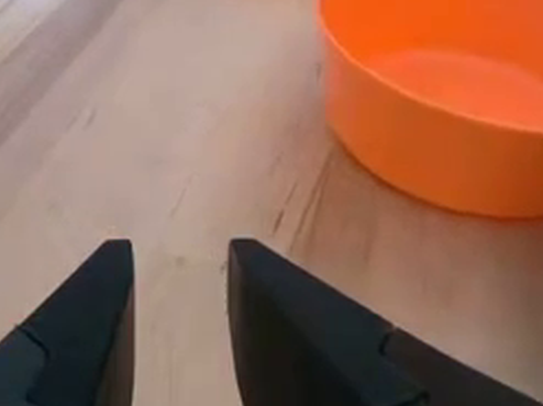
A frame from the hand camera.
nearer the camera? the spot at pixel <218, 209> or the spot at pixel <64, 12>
The spot at pixel <218, 209>
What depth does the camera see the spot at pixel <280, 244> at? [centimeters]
24 cm
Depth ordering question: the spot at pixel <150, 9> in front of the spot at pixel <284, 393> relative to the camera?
No
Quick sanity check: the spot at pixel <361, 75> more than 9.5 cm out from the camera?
Yes
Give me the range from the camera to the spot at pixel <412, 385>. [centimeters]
7 cm
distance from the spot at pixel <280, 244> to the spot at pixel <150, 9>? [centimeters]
15 cm
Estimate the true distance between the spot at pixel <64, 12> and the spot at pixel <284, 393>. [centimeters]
28 cm
